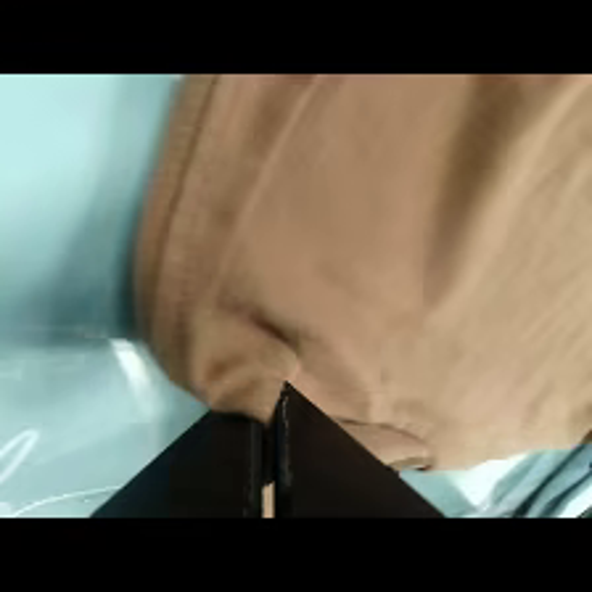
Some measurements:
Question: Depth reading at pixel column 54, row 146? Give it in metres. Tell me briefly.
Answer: Around 0.112m.

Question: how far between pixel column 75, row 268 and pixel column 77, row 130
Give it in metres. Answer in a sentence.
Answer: My estimate is 0.031m.

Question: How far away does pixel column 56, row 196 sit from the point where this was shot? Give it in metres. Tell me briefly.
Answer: Roughly 0.119m.

